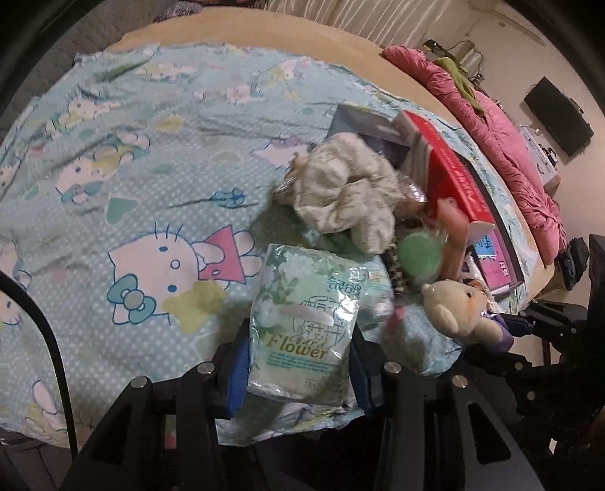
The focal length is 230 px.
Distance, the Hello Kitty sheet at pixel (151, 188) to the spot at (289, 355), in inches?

Roughly 6.8 in in a straight line.

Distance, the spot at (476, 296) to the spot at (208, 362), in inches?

Roughly 6.7 in in a straight line.

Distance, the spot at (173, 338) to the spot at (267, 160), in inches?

Roughly 7.4 in in a straight line.

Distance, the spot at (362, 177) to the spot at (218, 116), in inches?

Roughly 7.6 in in a straight line.

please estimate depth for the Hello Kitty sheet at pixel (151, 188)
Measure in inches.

I'd estimate 6.3 in.

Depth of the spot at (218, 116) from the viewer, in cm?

Approximately 22.9 cm.

